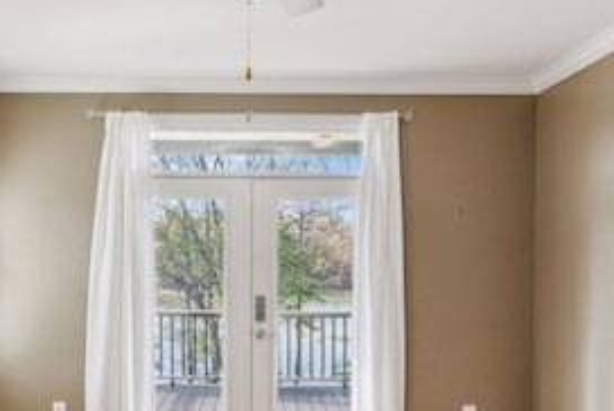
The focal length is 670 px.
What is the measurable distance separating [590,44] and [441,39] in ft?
2.74

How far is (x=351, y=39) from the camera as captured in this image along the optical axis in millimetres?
3796

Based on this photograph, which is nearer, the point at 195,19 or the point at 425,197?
the point at 195,19

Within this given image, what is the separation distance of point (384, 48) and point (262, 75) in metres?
0.90

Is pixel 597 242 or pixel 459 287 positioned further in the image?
pixel 459 287

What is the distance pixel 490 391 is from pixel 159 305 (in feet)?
7.69

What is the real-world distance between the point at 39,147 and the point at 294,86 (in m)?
1.77

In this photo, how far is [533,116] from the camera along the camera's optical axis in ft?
15.7

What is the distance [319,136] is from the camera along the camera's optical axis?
15.5 feet

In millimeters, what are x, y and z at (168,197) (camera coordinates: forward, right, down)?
(4606, -970, -45)

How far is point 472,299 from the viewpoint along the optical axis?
15.1 ft

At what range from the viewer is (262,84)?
461 cm

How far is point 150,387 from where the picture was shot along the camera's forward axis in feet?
14.2

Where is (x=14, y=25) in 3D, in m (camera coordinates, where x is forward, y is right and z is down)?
(3.48, -1.52, -0.92)

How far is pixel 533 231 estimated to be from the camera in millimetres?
4680

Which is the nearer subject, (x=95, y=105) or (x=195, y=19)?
(x=195, y=19)

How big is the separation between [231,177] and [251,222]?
1.11ft

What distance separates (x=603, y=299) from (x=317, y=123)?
2077mm

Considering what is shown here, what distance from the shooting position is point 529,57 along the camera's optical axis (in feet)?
13.8

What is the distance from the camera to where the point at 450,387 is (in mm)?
4548

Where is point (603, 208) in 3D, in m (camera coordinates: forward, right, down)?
(3.80, 1.59, 0.04)
